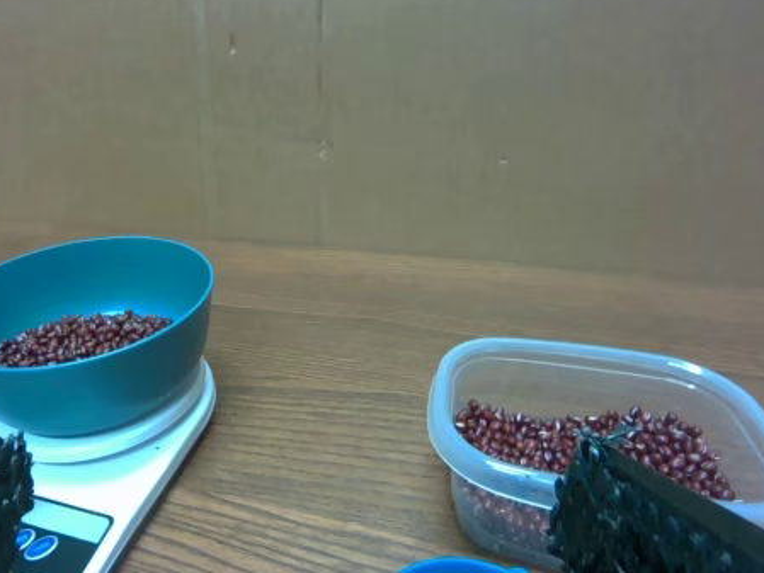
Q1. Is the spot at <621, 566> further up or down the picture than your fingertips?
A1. In the picture, the spot at <621, 566> appears further down.

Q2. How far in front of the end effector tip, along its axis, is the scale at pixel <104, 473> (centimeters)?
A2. That'd be 16.0 cm.

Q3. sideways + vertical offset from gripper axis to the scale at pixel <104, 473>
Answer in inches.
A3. It's 4.4 in left and 6.5 in down in the gripper's frame.

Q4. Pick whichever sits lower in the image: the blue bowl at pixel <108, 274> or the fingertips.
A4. In the image, the fingertips appear lower than the blue bowl at pixel <108, 274>.

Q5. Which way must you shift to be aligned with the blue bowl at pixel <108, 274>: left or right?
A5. Left.

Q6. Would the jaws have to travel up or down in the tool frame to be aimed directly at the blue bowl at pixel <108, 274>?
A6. It's down in the gripper's frame.

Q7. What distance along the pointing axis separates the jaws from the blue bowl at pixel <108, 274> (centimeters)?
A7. 30.7 cm along the approach axis.

